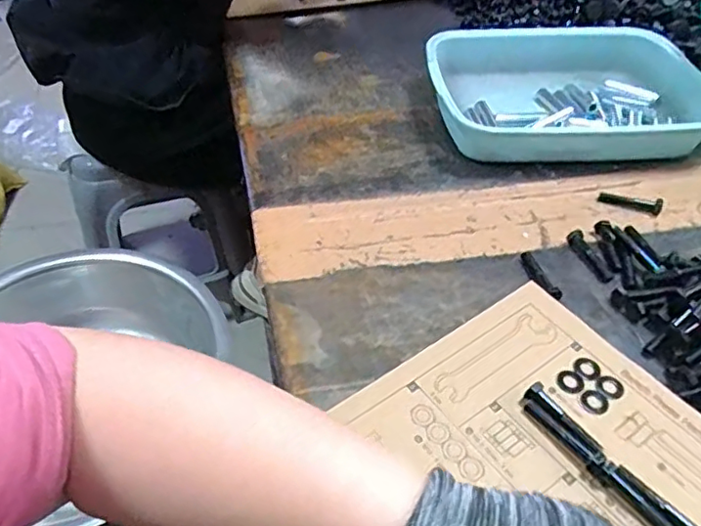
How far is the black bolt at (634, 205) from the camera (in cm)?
62.2
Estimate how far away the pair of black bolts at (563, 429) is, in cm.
40.9
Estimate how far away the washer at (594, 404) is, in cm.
43.1
